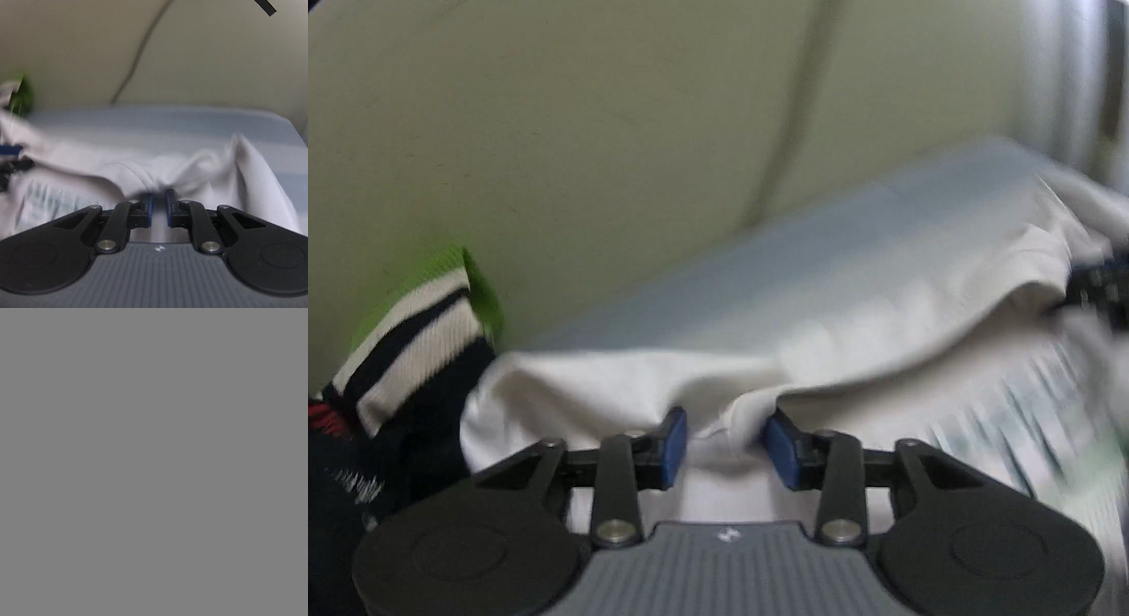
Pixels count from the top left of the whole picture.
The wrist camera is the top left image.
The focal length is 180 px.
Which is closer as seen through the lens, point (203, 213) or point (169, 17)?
point (203, 213)

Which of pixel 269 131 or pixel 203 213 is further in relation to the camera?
pixel 269 131

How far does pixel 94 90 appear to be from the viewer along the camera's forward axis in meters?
0.34

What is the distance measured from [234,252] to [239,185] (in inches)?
3.91

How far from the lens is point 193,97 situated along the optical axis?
342 millimetres

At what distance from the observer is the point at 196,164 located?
0.467 feet

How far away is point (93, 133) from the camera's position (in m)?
0.21

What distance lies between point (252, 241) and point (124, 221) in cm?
5.6

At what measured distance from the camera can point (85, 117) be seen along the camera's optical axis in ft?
0.80

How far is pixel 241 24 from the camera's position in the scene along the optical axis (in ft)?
0.75

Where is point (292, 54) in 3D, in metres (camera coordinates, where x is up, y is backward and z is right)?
(0.225, -0.245, 0.295)

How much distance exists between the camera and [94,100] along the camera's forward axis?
0.35 meters

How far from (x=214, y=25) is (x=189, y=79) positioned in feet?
0.41

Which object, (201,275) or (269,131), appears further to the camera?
(269,131)

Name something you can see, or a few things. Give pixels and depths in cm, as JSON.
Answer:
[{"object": "white garment", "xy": [210, 165], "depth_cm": 14.4}, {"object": "pale blue table", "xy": [163, 122], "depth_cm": 22.5}]

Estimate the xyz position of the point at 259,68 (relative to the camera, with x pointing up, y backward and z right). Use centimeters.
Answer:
(18.2, -28.9, 21.6)

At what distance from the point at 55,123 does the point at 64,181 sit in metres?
0.13

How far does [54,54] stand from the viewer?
0.27 metres
